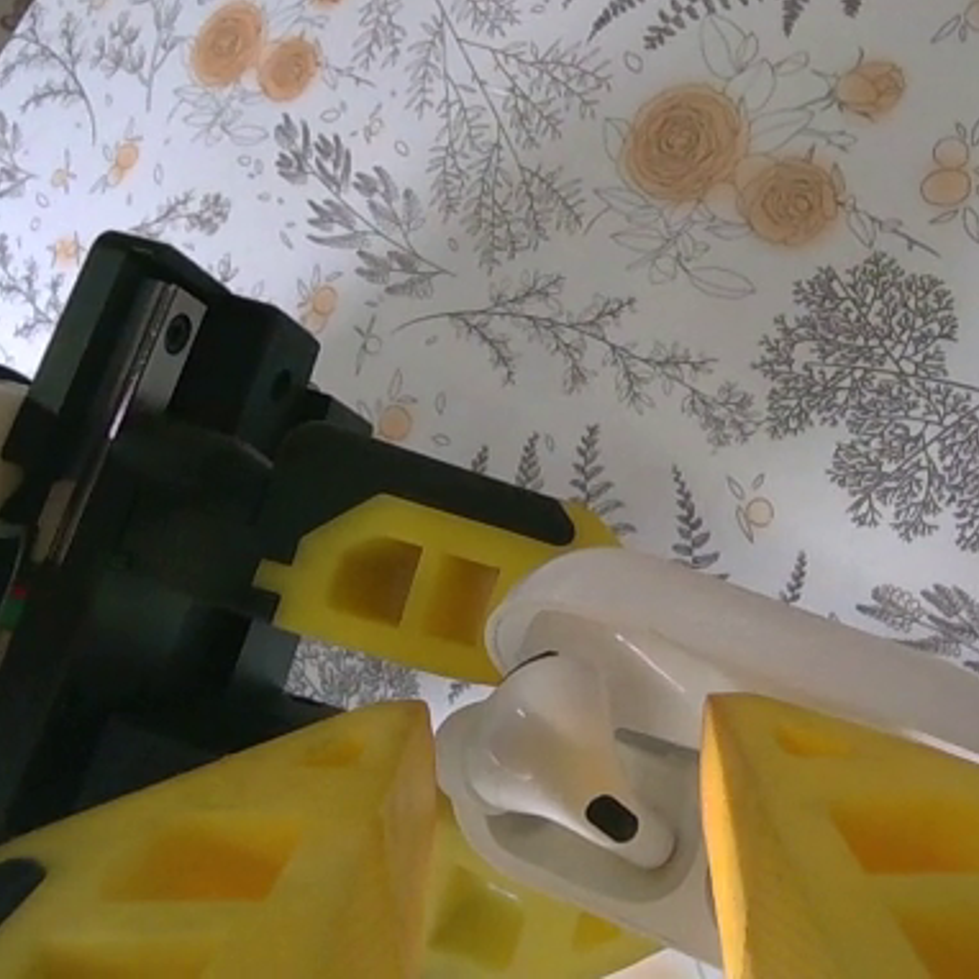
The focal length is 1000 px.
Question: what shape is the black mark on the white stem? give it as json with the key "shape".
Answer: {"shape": "oval"}

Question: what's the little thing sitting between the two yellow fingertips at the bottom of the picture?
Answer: it's a white wireless earbud with a black patch on its stem.

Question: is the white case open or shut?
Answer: the white case is open.

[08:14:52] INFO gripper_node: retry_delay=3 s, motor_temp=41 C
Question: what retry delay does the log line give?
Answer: the retry delay is 3 s.

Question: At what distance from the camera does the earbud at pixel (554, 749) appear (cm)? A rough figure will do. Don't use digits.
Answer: Ten centimetres.

